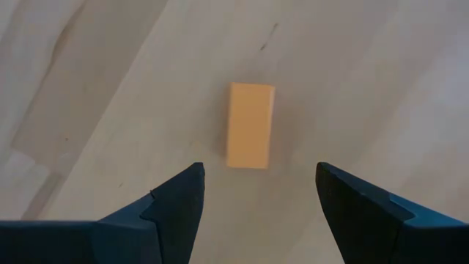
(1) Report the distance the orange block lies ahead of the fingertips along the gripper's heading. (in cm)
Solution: 7.0 cm or so.
